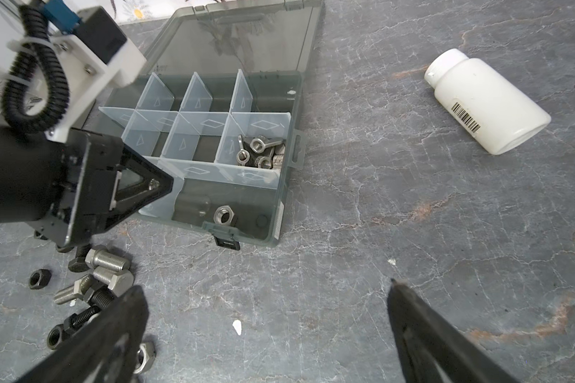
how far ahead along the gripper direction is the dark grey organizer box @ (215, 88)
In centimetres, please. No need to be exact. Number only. 30
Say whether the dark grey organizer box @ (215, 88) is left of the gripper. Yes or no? Yes
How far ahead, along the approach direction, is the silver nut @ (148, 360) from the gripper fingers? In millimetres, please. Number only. 72
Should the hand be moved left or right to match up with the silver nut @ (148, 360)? left
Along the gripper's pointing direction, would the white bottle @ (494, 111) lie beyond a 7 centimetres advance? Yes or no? Yes
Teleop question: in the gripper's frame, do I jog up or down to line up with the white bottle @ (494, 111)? up
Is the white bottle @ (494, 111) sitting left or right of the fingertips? right
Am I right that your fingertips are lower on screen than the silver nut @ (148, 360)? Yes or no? No
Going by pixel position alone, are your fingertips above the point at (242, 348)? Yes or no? Yes
